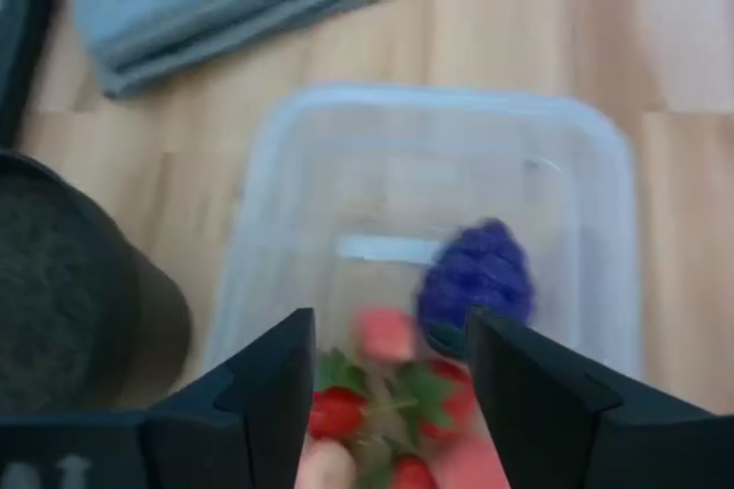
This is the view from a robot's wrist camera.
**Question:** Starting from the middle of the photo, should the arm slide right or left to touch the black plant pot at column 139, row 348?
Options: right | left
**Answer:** left

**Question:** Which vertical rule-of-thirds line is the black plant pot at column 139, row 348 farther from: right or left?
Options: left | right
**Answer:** right

